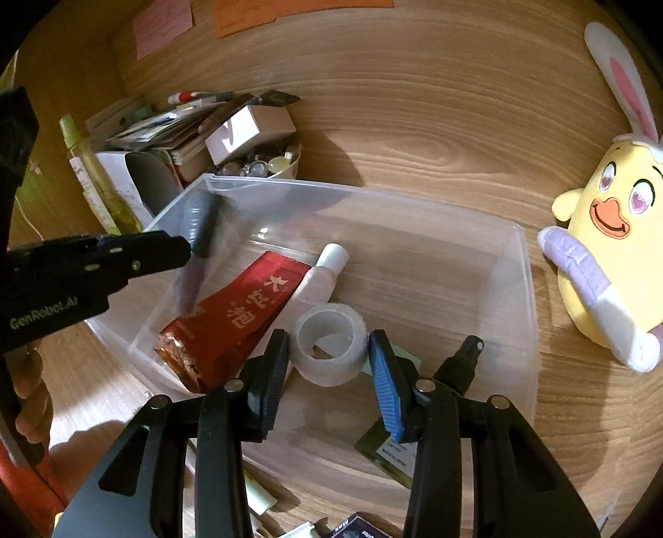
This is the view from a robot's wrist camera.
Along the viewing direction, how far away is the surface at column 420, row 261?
7.2 inches
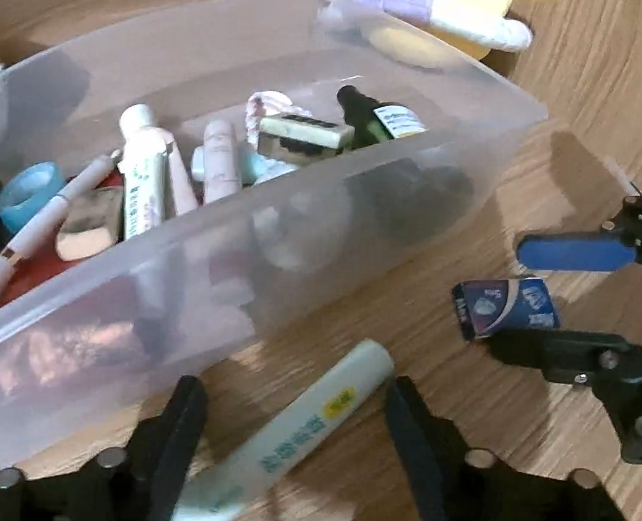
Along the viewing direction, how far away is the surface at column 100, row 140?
7.2 inches
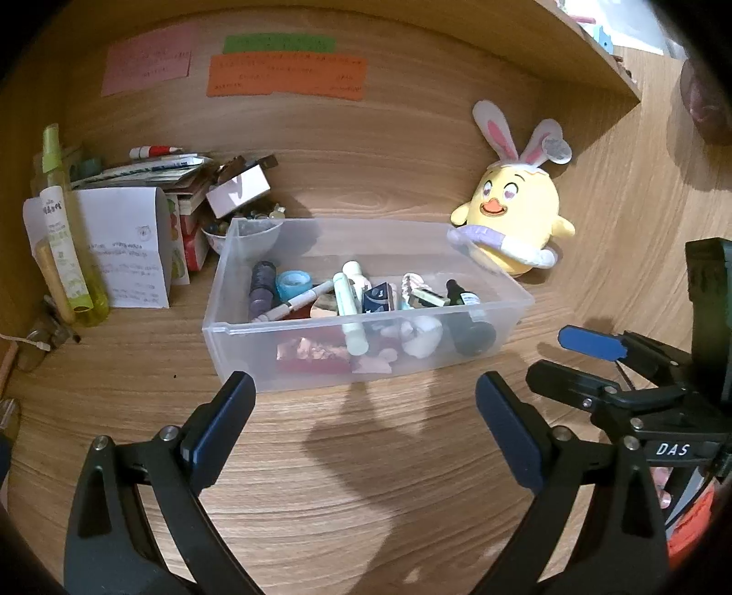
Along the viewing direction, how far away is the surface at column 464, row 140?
15.2 inches
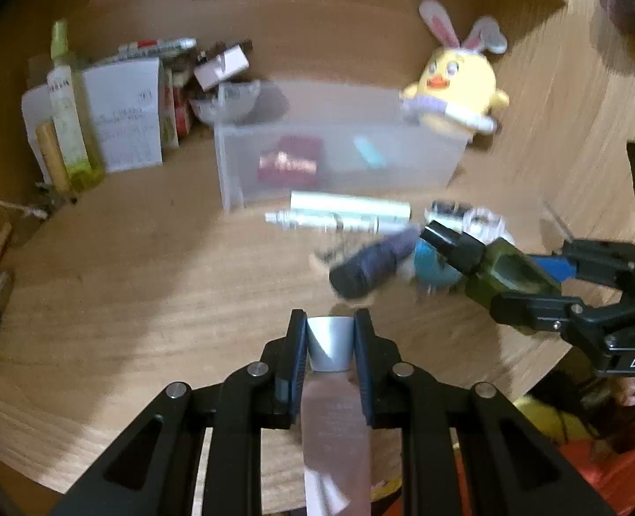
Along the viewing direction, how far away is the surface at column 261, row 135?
7.2 inches
